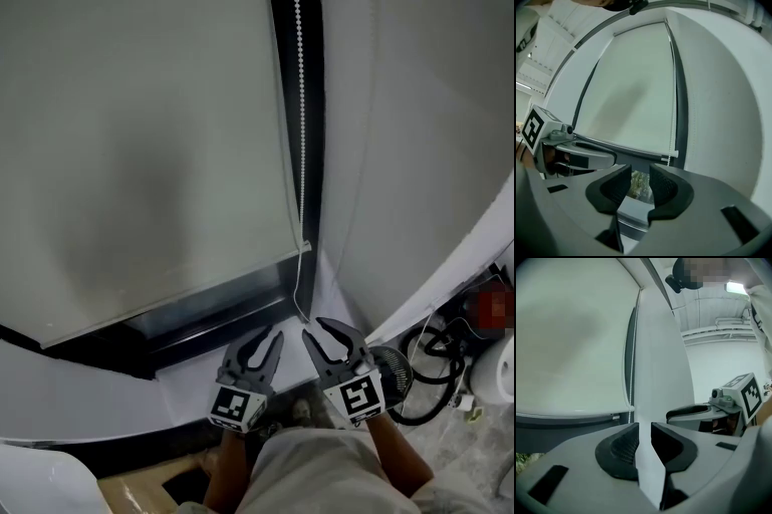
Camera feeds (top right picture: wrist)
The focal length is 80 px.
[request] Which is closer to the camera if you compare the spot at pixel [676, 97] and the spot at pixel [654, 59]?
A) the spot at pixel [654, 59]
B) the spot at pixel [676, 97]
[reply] B
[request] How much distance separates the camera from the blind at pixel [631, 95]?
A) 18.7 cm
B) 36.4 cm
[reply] B
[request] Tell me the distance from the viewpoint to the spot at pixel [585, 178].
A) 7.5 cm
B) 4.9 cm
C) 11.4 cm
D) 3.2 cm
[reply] B
